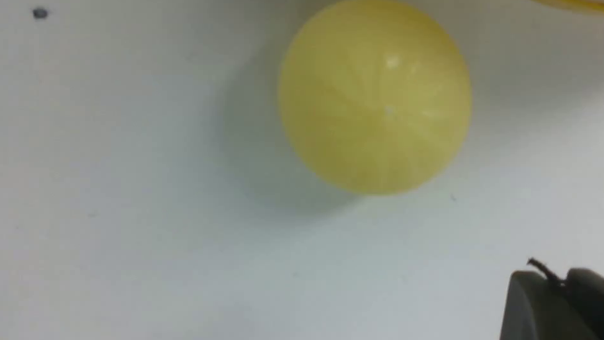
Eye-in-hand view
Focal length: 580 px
Please determine whether the surface at [205, 212] is closer to the camera than the surface at [455, 93]. Reply YES or NO.
NO
Ranking the surface at [387, 34] and the surface at [10, 40] by distance from the camera, which comes out farther?
the surface at [10, 40]
Estimate how far from the lens the surface at [41, 112] is.
179 millimeters
Range to the surface at [576, 208]?
195 millimeters
How far is the surface at [189, 132] from me, looking through this camera?
182 millimeters
Say how far the surface at [387, 34] is from the surface at [576, 208].
97 millimeters
